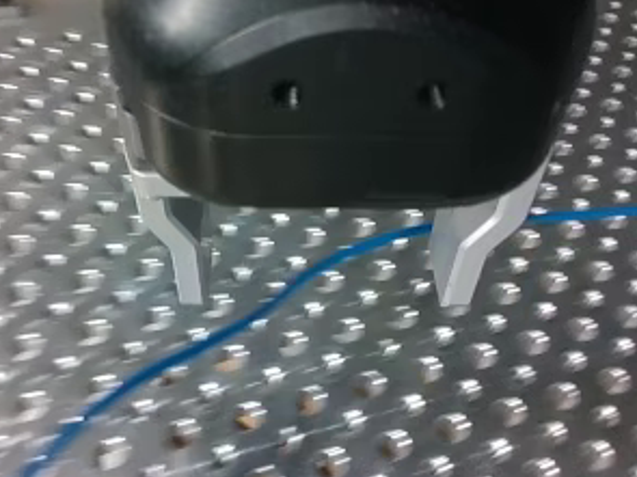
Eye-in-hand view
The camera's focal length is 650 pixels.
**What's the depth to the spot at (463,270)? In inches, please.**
Close to 6.2 inches.

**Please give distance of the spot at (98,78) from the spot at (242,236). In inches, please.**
I'd say 4.0 inches.

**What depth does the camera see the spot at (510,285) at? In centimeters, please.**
Looks like 23.8 centimeters.

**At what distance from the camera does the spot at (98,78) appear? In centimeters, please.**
The camera is 27.4 centimeters from the spot at (98,78).

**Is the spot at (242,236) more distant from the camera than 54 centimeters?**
no

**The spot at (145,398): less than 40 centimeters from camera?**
yes

